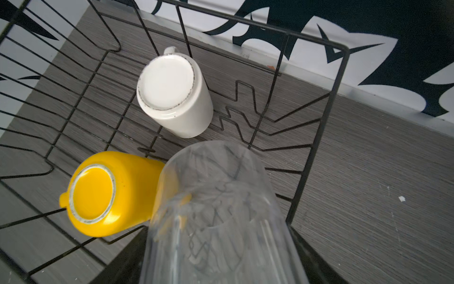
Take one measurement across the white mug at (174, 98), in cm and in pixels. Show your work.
Physical size ≈ 7.2 cm
Edge pixels: (154, 119), (201, 72)
Size in pixels = √((201 - 154)² + (119 - 72)²) = 66 px
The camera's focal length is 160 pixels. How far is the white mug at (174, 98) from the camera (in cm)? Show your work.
Distance from the camera = focal length × physical size / size in pixels = 160 × 7.2 / 66 = 17.5 cm
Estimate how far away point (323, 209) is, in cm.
23.2
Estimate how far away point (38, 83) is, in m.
0.348
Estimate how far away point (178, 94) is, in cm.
17.3
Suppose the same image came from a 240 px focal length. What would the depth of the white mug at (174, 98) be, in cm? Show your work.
Distance from the camera = focal length × physical size / size in pixels = 240 × 7.2 / 66 = 26.2 cm
